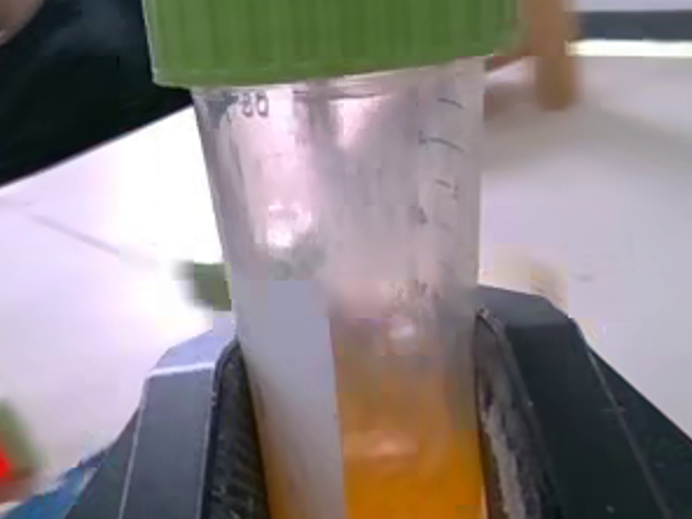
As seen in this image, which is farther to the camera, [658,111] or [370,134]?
[658,111]

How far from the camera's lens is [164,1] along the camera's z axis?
3.15 inches

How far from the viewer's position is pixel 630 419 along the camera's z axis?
0.075 m

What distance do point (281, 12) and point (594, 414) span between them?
0.040 metres

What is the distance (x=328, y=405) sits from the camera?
3.32 inches

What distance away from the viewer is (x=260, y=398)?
85mm

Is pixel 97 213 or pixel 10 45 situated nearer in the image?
pixel 97 213

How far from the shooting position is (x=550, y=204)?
475 millimetres

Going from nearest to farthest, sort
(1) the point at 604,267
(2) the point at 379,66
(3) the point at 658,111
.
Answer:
(2) the point at 379,66
(1) the point at 604,267
(3) the point at 658,111

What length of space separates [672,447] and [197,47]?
0.049 m

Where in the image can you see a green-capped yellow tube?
(368,342)

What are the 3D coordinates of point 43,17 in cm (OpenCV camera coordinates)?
(-30.5, -24.4, 91.8)

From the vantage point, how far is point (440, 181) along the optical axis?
0.084 m

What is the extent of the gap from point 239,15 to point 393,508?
0.048 m

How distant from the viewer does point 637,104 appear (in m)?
0.592

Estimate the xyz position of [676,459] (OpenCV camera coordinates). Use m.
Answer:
(0.025, 0.015, 0.072)

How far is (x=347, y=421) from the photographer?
0.279ft

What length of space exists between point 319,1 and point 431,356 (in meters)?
0.034
